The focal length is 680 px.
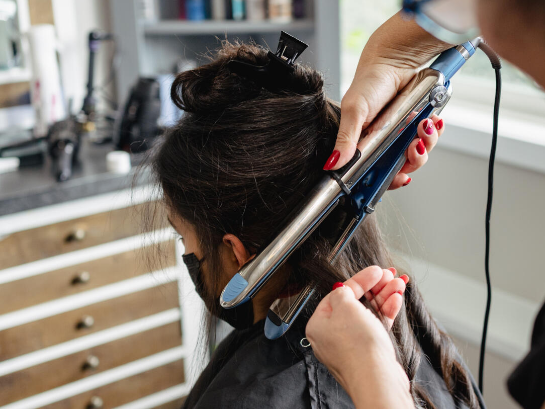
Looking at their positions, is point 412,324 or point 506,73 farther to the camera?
point 506,73

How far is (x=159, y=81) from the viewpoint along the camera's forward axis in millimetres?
2014

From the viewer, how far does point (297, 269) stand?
102cm

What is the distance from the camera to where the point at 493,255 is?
6.61 feet

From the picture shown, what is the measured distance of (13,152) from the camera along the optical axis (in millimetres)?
1932

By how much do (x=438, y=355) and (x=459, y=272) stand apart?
3.87 feet

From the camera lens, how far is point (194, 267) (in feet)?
3.56

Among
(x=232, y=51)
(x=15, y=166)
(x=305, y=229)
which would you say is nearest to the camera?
(x=305, y=229)

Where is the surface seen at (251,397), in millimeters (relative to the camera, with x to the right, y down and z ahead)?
(-29, 267, 943)

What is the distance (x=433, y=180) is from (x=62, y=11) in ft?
4.19

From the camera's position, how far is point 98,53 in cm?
232

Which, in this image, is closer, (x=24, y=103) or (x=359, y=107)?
(x=359, y=107)

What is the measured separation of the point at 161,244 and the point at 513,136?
103cm

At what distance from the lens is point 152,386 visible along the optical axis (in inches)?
81.9

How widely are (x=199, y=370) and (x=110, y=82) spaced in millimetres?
1221

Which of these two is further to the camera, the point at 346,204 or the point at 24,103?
the point at 24,103

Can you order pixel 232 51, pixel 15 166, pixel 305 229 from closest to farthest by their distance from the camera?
1. pixel 305 229
2. pixel 232 51
3. pixel 15 166

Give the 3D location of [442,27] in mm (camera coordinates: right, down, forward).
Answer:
(129, -135, 513)

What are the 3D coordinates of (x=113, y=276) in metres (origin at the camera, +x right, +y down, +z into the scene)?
(-0.43, 0.20, 1.92)

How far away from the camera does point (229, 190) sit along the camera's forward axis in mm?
999

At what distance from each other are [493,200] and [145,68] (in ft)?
3.89

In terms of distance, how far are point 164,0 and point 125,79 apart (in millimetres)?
302

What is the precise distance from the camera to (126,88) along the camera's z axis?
2.24 metres
